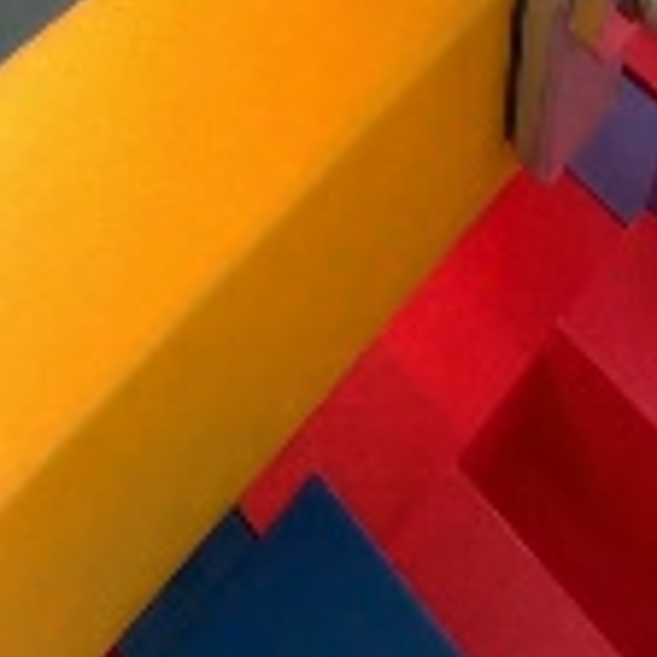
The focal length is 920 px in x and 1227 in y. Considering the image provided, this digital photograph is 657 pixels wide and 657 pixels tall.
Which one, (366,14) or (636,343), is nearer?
(366,14)

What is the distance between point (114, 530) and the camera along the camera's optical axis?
0.339 feet

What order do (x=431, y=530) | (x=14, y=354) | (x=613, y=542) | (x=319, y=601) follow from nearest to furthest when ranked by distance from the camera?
(x=14, y=354) < (x=319, y=601) < (x=431, y=530) < (x=613, y=542)

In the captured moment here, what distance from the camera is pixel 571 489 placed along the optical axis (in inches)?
9.15

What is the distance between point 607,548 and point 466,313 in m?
0.060

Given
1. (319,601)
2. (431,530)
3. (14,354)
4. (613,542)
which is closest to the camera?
(14,354)

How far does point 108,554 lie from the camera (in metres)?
0.104

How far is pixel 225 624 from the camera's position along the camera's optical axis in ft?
0.404

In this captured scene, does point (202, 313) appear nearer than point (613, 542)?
Yes

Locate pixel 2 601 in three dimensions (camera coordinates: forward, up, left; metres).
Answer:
(0.094, -0.020, 0.031)

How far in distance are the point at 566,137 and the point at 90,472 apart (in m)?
0.074

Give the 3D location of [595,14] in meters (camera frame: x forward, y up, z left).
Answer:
(0.109, 0.029, -0.033)

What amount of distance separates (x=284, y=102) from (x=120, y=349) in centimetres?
2.9

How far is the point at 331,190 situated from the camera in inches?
4.03

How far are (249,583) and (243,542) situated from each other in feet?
0.040

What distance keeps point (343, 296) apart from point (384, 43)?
25mm

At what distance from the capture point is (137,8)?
4.35 inches

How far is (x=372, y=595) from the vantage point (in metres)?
0.124

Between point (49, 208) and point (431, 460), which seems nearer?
point (49, 208)

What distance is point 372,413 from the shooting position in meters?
0.205

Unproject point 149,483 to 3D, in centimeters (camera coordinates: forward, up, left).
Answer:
(10.4, -1.3, 1.9)

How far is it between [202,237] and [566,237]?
144mm

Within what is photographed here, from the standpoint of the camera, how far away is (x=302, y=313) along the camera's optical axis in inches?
4.39
